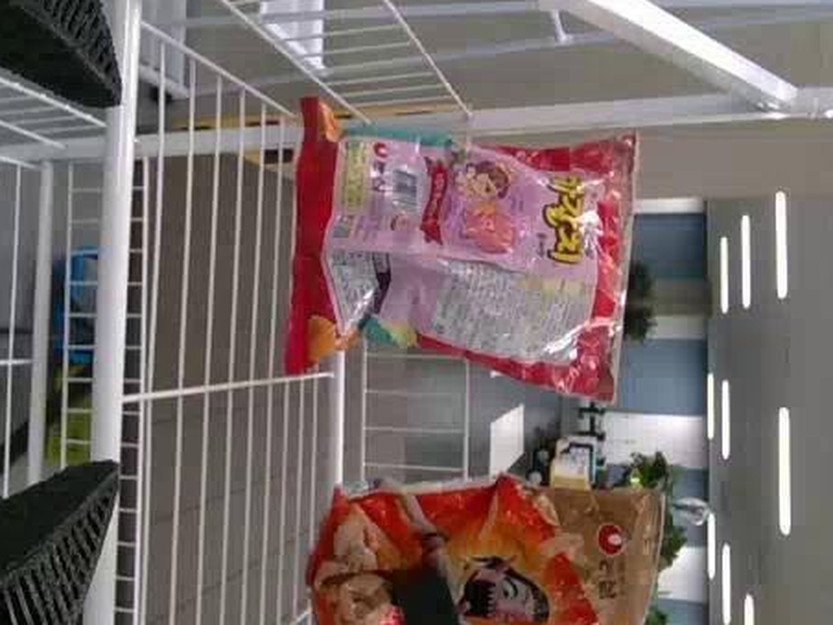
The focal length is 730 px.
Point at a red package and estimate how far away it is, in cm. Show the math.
Pixel: (548, 570)
Edges: (314, 553), (648, 605)
Size in the image = √((648 - 314)² + (605 - 553)²) = 338 px
Physical size ≈ 18.2 cm
Distance from the camera = focal length · physical size / size in the image = 730 · 18.2 / 338 = 39.3 cm
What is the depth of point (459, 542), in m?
0.391
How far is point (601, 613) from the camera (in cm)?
37.9
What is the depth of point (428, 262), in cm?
43.5
